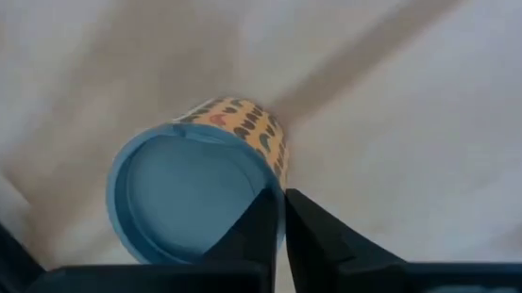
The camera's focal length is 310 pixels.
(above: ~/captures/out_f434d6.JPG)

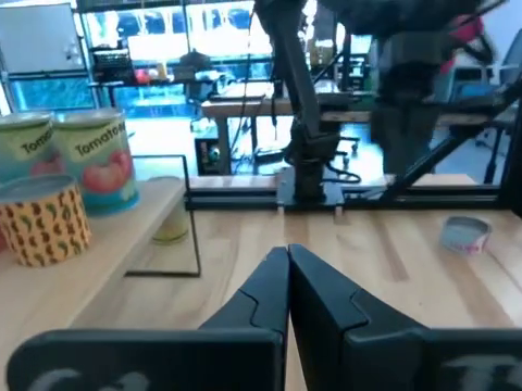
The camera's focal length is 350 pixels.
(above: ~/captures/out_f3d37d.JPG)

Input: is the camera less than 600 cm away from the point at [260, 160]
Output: Yes.
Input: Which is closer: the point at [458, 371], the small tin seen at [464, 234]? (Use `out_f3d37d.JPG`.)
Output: The point at [458, 371].
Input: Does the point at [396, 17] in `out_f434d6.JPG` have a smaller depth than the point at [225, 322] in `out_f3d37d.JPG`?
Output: No.
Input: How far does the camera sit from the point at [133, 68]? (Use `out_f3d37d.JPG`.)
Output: 353.3 cm.
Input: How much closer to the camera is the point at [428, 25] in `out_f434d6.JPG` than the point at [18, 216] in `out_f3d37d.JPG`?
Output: 12.1 cm.
